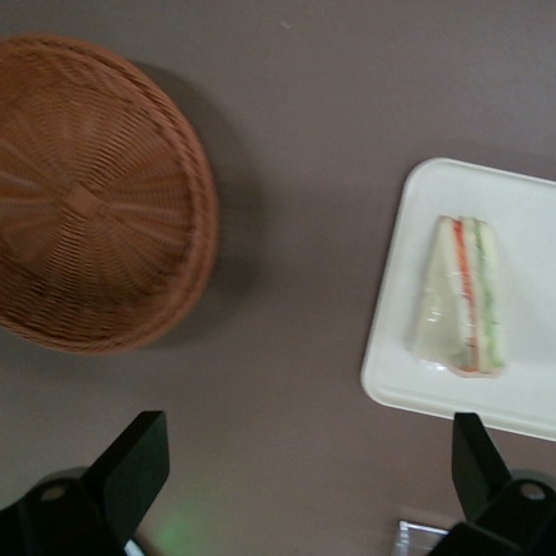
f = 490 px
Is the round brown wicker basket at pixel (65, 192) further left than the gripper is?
yes
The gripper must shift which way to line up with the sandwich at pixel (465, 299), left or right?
right
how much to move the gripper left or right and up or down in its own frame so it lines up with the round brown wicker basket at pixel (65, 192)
left 26.7 cm, up 6.8 cm
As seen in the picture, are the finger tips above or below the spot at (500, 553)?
above
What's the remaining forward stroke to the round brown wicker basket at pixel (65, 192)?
approximately 33.1 cm
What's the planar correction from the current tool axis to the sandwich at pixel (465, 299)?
right 11.4 cm, down 2.4 cm
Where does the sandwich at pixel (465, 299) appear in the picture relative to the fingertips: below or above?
above
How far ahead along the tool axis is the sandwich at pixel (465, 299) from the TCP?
approximately 26.0 cm
